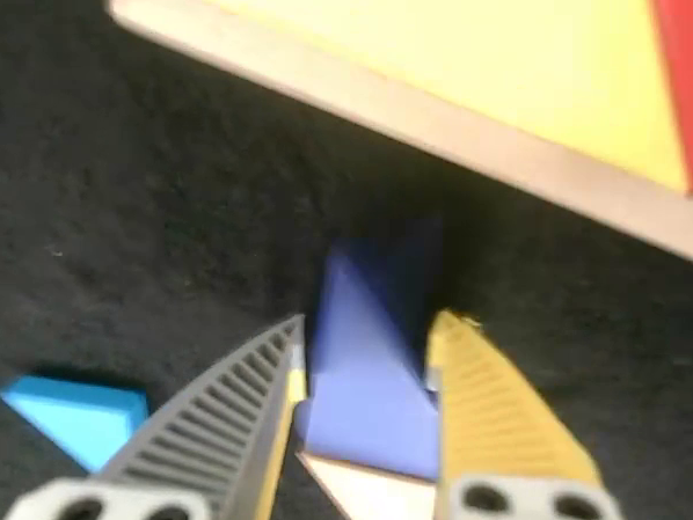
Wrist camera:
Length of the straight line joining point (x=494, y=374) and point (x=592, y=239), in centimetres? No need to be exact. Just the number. 3
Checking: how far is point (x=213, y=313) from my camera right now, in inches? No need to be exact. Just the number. 5
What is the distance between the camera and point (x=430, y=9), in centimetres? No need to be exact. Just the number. 9
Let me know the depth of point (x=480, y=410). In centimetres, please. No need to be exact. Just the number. 9
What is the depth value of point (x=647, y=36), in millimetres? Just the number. 89
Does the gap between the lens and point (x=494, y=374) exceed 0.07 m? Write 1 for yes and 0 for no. 1
